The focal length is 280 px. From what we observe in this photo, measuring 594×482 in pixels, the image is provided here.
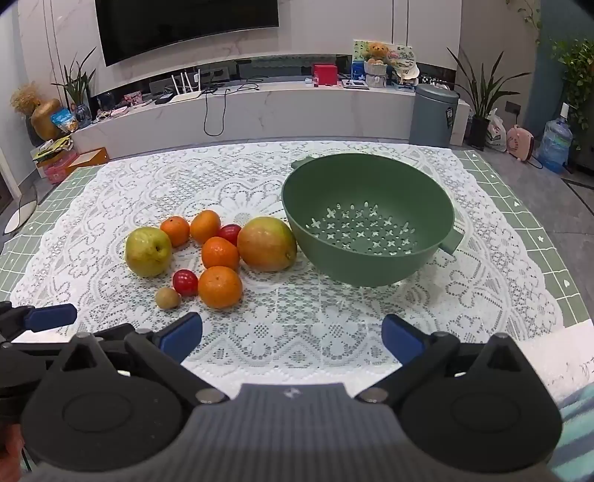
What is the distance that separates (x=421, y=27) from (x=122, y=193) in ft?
6.246

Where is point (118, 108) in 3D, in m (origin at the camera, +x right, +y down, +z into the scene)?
(-1.311, -1.059, 1.578)

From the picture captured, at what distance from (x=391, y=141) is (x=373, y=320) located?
1.564 metres

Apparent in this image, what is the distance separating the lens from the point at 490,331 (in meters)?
0.249

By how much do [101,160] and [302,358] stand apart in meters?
2.062

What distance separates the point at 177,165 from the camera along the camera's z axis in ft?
1.822

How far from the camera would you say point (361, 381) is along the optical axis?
23.3cm

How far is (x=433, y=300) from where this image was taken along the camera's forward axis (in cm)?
28.9

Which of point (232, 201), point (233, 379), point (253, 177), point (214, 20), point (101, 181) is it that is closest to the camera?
point (233, 379)

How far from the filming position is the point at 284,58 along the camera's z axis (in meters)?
1.493

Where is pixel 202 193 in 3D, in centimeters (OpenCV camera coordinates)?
(-15.9, -9.8, 46.3)

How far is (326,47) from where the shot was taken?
1.393 m

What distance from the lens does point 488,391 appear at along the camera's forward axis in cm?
4.9

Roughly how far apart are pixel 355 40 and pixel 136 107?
152.2cm

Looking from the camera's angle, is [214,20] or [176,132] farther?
[176,132]

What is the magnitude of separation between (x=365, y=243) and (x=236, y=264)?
167 millimetres

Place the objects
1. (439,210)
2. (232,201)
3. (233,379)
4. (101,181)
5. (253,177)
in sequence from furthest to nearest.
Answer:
(101,181) > (253,177) > (232,201) > (439,210) > (233,379)

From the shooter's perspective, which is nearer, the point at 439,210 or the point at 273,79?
the point at 439,210

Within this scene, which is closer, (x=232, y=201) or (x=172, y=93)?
(x=232, y=201)

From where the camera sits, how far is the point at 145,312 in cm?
29.4

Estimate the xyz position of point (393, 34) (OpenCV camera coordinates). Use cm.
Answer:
(63.6, -136.6, 127.9)

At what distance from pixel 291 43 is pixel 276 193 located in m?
1.512

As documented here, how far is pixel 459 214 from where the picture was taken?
1.288 feet
